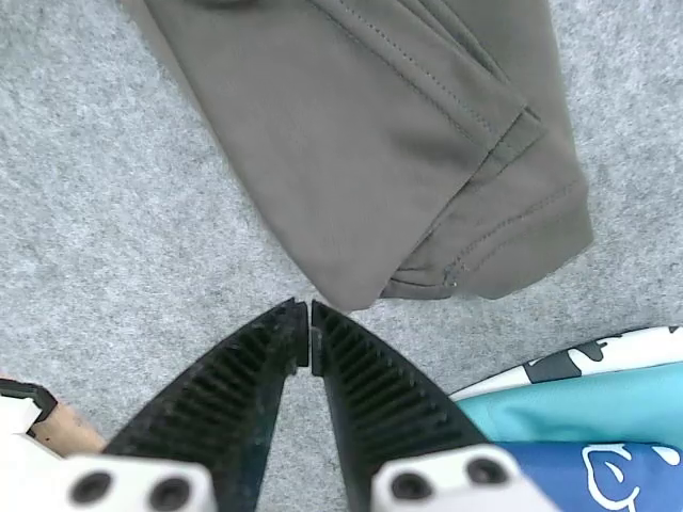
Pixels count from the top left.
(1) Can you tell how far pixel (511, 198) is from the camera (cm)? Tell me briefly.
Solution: Pixel (511, 198) lies at roughly 19.4 cm from the camera.
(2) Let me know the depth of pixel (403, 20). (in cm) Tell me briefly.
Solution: Seen from the camera, pixel (403, 20) lies at a depth of 16.8 cm.
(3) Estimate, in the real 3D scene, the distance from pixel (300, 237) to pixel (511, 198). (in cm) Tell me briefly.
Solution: The 3D distance between pixel (300, 237) and pixel (511, 198) comes to 8.6 cm.
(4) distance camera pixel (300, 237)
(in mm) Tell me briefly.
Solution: Pixel (300, 237) lies at roughly 201 mm from the camera.
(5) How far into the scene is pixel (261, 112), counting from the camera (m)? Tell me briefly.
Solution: From where the picture was taken, pixel (261, 112) is about 0.182 m away.
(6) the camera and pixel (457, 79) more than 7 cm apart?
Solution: Yes.
